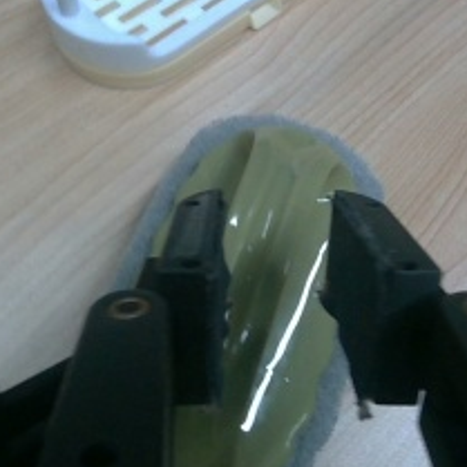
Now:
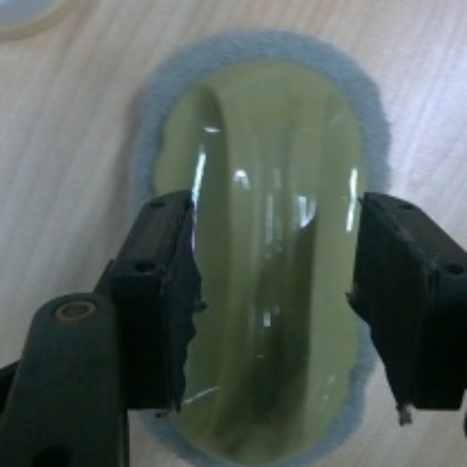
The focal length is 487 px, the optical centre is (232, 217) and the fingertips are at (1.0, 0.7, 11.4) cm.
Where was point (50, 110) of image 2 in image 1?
[111, 141]
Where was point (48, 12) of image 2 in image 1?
[143, 73]
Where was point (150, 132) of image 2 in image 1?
[188, 163]
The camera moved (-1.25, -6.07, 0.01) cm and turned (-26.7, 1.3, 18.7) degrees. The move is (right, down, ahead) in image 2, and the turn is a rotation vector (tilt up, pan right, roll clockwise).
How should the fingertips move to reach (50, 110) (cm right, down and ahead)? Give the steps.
Same point in image 1: (111, 141)
Lens distortion: small
Corrected for the turn = (111, 141) rotated by (26.7, -1.3, -18.7) degrees = (12, -68)
Parallax in y = -68 − 110 = -178 px
Pixels from centre = -68 − 217 = -285 px
Depth = (focal length × move down − pixels from centre × move ahead) / parallax = (487 × (-6.07) − (-285) × 0.01) / (-178) = (-2956.09 − (-2.85)) / (-178) = -2953.24 / (-178) = 16.6 cm
Right of the camera = (x − centre x) × depth / focal length = (50 − 232) × 16.6 / 487 = -6.2 cm
Down from the camera = (y − centre y) × depth / focal length = (110 − 217) × 16.6 / 487 = -3.6 cm
From the fingertips = (right, down, depth) − fingertips = (-6.2, -3.6, 16.6) − (1.0, 0.7, 11.4) = (-7.2, -4.3, 5.2) cm
Between the fingers? no
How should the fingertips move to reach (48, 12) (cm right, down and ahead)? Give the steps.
Same point in image 1: (143, 73)
Lens distortion: small
Corrected for the turn = (143, 73) rotated by (26.7, -1.3, -18.7) degrees = (6, -180)
Parallax in y = -180 − 12 = -192 px
Pixels from centre = -180 − 217 = -397 px
Depth = (focal length × move down − pixels from centre × move ahead) / parallax = (487 × (-6.07) − (-397) × 0.01) / (-192) = (-2956.09 − (-3.97)) / (-192) = -2952.12 / (-192) = 15.4 cm
Right of the camera = (x − centre x) × depth / focal length = (48 − 232) × 15.4 / 487 = -5.8 cm
Down from the camera = (y − centre y) × depth / focal length = (12 − 217) × 15.4 / 487 = -6.5 cm
From the fingertips = (right, down, depth) − fingertips = (-5.8, -6.5, 15.4) − (1.0, 0.7, 11.4) = (-6.8, -7.2, 4.0) cm
Between the fingers? no
